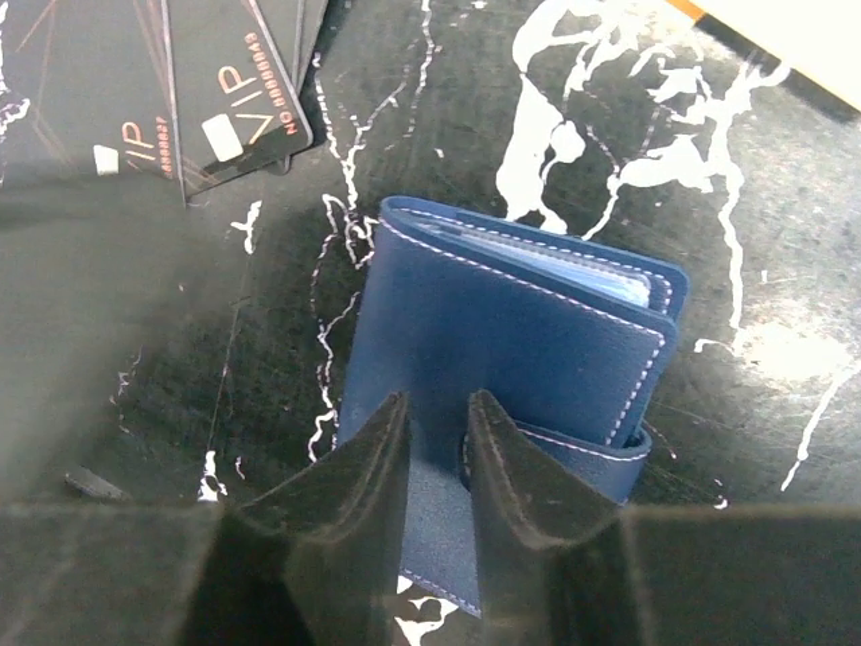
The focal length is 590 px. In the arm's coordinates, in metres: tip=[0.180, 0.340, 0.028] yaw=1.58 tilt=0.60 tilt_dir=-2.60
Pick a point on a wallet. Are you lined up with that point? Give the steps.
Wallet: pixel (514, 310)
Going straight down, the gripper lands at: (438, 403)
Gap right in the image ≈ 0.019 m
Gap up in the image ≈ 0.030 m
Image right, in the arm's axes = (cos(yaw), sin(yaw)) = (cos(1.58), sin(1.58)) = (-0.009, 1.000)
Image up, in the arm's axes = (-sin(yaw), cos(yaw)) = (-1.000, -0.009)
Move = gap right * image right + gap up * image up = 0.019 * (-0.009, 1.000) + 0.030 * (-1.000, -0.009) = (-0.030, 0.019) m
Target = tip + move = (0.180, 0.340) + (-0.030, 0.019) = (0.150, 0.359) m
Distance to move = sqrt((-0.030)^2 + 0.019^2) = 0.036 m
Lined up (within 0.02 m)? 0.036 >= 0.02, so no
